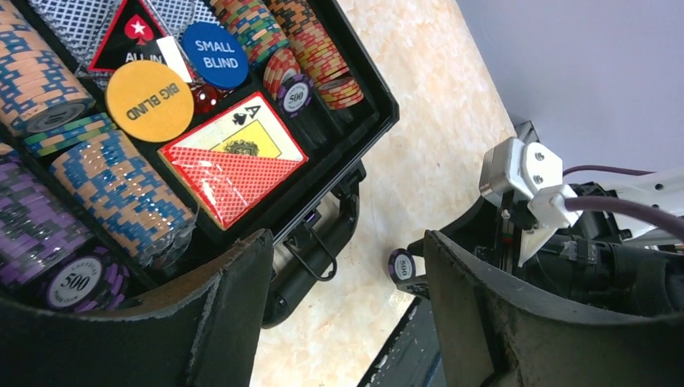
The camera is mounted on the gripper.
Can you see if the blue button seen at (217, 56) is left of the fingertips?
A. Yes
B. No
A
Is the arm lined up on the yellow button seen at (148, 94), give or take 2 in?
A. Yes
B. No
B
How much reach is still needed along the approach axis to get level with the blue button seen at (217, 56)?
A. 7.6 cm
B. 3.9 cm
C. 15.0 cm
C
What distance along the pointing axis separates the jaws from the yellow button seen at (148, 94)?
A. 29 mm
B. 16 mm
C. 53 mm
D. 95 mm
D
